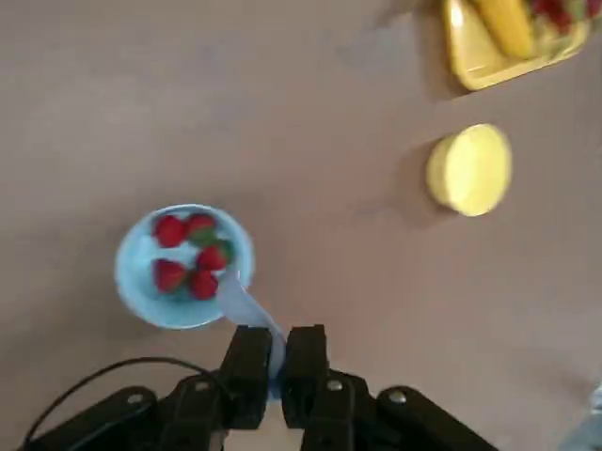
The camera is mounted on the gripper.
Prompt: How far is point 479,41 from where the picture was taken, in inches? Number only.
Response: 19.4

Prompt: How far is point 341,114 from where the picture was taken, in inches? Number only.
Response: 16.8

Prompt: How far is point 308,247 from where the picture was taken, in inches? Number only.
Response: 17.3

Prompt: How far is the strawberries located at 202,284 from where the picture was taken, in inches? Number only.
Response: 14.2

